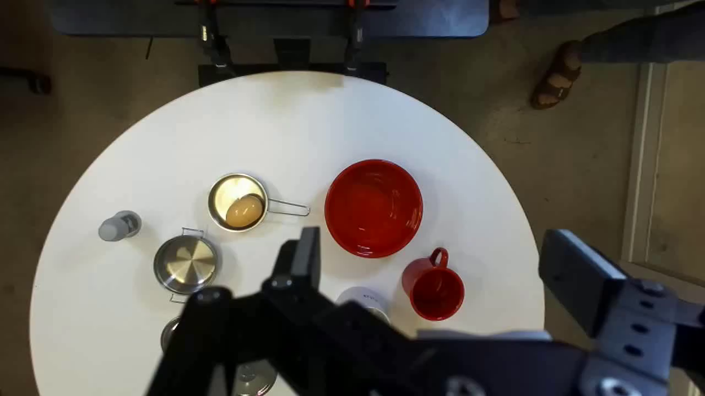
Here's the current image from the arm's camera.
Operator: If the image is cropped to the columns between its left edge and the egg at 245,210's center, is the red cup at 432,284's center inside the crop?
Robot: No
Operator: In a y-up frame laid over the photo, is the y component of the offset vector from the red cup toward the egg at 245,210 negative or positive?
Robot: Positive
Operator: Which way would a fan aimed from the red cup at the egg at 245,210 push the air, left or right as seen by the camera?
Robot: Left
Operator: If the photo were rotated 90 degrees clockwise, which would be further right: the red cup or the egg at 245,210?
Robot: The egg
